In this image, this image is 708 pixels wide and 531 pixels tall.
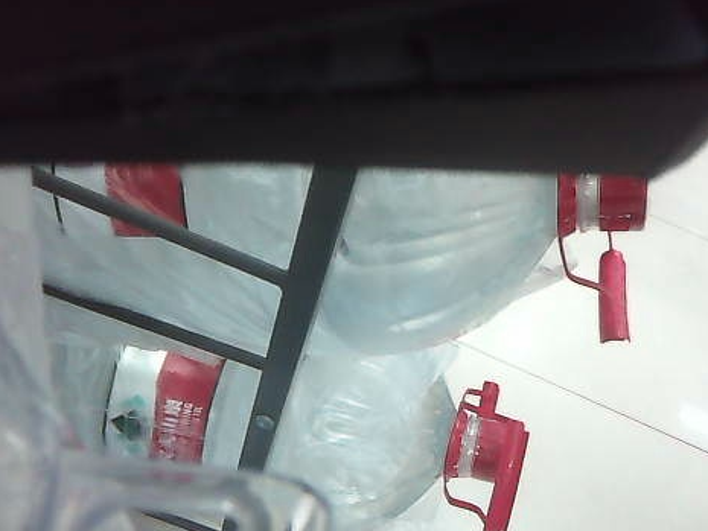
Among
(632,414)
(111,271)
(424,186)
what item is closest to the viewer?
(424,186)

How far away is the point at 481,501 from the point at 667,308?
75.9 cm

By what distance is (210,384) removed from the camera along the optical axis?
0.65m

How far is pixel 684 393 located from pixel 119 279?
100.5 centimetres

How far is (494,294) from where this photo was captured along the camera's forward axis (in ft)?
1.49

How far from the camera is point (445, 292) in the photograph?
436mm

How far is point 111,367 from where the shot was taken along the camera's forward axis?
66.9cm

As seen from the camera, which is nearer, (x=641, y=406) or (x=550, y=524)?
(x=550, y=524)

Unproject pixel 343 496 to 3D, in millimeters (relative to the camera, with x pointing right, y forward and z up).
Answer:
(-10, 623, -210)

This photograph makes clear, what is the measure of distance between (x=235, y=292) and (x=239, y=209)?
6.1 centimetres

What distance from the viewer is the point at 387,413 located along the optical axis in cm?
63.1

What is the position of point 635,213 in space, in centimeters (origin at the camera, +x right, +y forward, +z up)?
(17.7, 42.6, 3.3)

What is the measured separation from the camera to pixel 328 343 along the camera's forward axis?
46.7 cm

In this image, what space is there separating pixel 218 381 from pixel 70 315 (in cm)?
15.4

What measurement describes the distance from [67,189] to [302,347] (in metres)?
0.16

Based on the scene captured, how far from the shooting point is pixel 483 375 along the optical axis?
42.61 inches

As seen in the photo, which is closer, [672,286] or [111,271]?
[111,271]

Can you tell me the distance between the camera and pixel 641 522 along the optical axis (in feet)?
3.15

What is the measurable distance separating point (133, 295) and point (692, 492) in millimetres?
905

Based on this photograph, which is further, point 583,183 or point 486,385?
point 486,385

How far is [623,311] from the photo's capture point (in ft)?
1.58

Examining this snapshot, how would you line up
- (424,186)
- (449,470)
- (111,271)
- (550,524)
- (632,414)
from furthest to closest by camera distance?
(632,414) → (550,524) → (449,470) → (111,271) → (424,186)

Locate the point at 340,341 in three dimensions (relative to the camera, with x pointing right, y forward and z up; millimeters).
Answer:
(-9, 463, -51)
